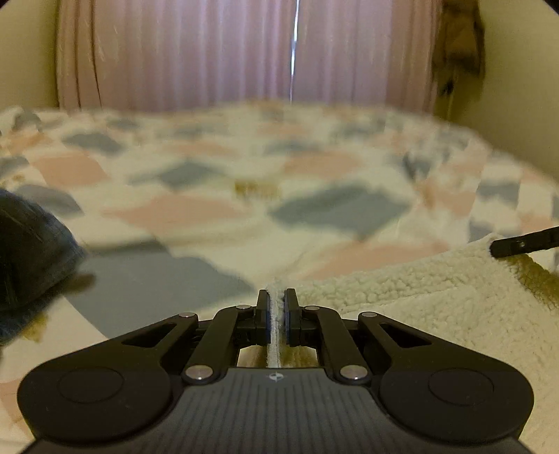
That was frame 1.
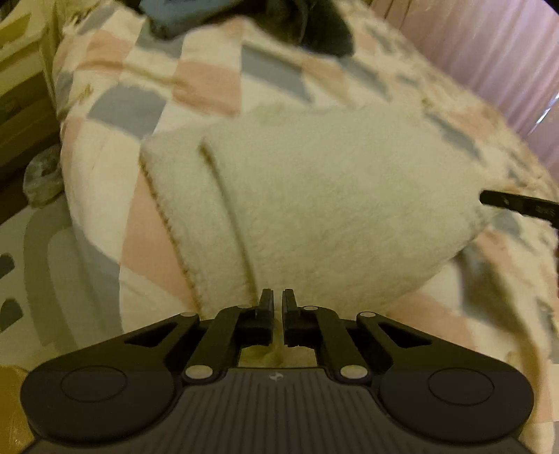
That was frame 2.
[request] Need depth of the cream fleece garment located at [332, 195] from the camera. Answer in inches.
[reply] 9.5 inches.
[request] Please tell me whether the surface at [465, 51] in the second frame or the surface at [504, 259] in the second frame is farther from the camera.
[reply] The surface at [465, 51] in the second frame.
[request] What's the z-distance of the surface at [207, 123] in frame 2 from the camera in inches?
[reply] 11.8 inches.
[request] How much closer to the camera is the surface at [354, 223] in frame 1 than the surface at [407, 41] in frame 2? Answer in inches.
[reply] 22.3 inches.
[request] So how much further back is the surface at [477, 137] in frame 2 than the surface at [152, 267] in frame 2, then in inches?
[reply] 12.5 inches.
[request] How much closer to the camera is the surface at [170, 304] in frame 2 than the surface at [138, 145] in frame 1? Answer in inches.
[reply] 13.1 inches.
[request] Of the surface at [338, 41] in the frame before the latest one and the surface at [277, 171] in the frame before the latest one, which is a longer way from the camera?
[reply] The surface at [338, 41] in the frame before the latest one.
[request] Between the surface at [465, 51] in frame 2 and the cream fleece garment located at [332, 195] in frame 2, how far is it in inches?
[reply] 74.7 inches.
